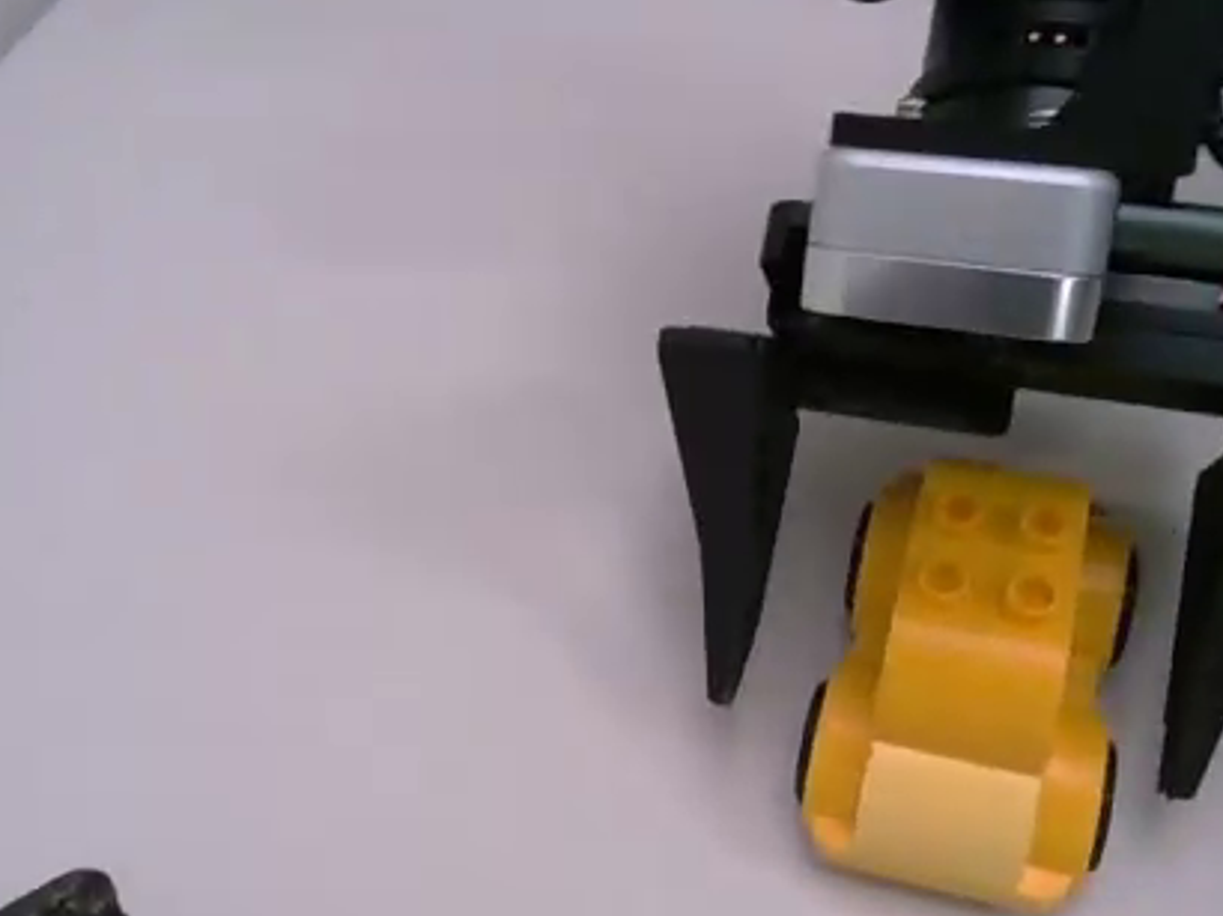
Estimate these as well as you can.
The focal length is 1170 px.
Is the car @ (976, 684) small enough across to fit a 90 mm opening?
yes
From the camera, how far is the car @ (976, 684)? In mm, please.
212
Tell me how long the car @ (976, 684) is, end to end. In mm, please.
84
